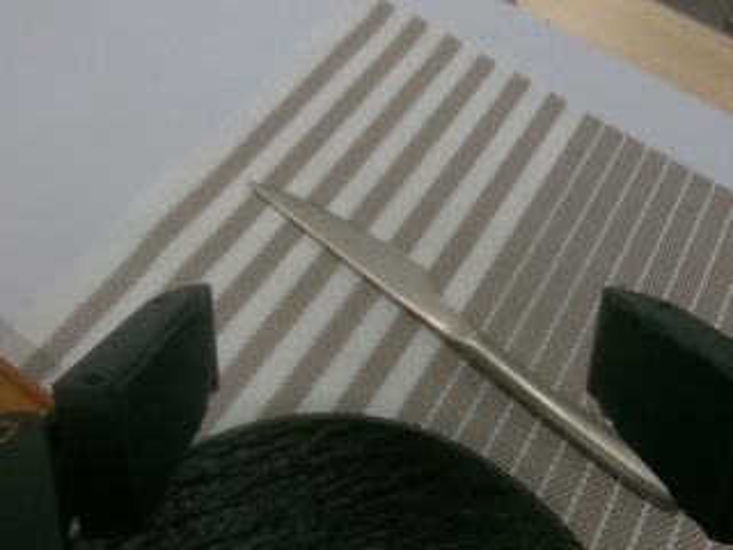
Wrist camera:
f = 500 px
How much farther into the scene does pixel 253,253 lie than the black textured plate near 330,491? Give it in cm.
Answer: 4.9 cm
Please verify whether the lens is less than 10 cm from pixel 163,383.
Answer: yes
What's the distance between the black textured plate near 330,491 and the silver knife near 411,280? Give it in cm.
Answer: 9.6 cm
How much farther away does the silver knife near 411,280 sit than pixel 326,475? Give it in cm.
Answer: 5.0 cm
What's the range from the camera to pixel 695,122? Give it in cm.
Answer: 28.5 cm
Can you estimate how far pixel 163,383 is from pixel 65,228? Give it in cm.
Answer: 19.0 cm
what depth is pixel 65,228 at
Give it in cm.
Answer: 22.6 cm
